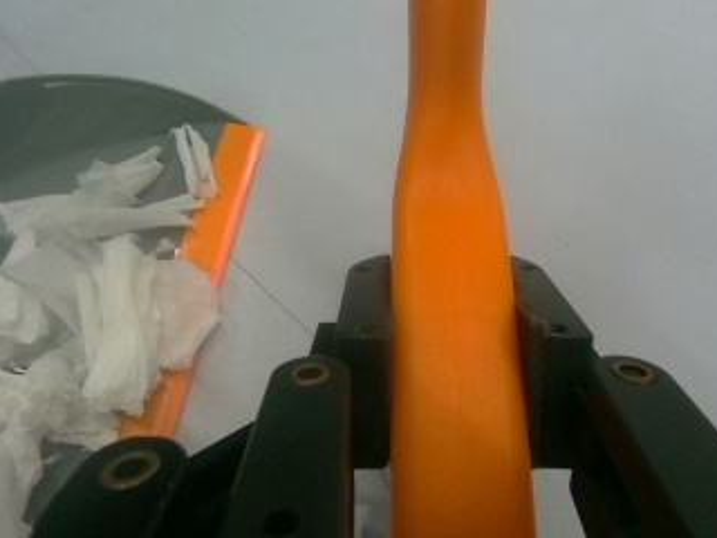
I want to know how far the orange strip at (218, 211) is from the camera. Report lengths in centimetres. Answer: 20.4 centimetres
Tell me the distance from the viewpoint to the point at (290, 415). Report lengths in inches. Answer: 2.5 inches
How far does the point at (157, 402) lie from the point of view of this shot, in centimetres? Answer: 16.5 centimetres
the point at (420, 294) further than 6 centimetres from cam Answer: yes
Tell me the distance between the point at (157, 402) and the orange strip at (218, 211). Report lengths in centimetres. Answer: 7.8 centimetres
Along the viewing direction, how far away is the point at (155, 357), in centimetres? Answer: 17.2 centimetres
